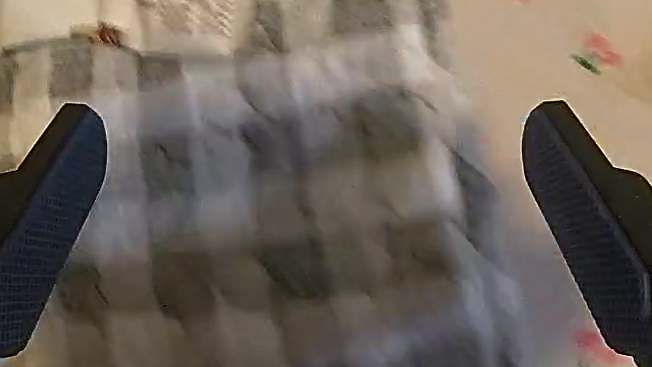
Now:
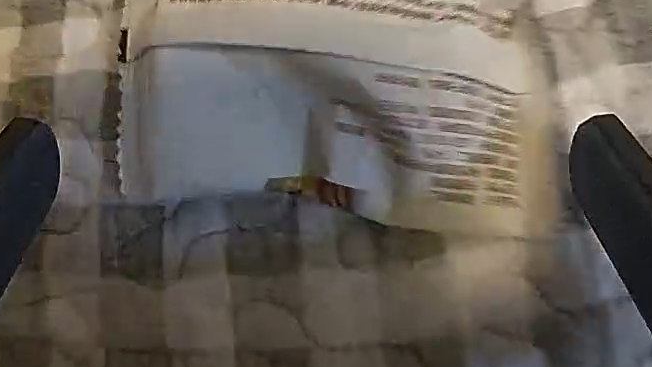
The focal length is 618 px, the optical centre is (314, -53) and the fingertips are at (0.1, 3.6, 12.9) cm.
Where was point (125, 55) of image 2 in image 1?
out of view
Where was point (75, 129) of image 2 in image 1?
out of view
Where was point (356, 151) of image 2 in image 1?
[120, 1]
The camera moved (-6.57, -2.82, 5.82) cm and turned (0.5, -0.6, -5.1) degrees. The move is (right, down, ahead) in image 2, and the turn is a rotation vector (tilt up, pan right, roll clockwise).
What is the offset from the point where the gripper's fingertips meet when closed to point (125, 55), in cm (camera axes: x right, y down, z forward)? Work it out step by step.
Match in image 1: out of view, so can't triangulate
Depth: about 14.3 cm
Right of the camera: about -4.6 cm
Down from the camera: about 2.6 cm
Offset = (right, down, depth) - fingertips = (-4.6, 2.6, 14.3) - (0.1, 3.6, 12.9) = (-4.7, -1.0, 1.4) cm
Between the fingers? no
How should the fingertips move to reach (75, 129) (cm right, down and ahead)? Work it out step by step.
Match in image 1: out of view, so can't triangulate
Depth: about 14.0 cm
Right of the camera: about -5.9 cm
Down from the camera: about 4.5 cm
Offset = (right, down, depth) - fingertips = (-5.9, 4.5, 14.0) - (0.1, 3.6, 12.9) = (-6.0, 0.9, 1.1) cm
Between the fingers? no
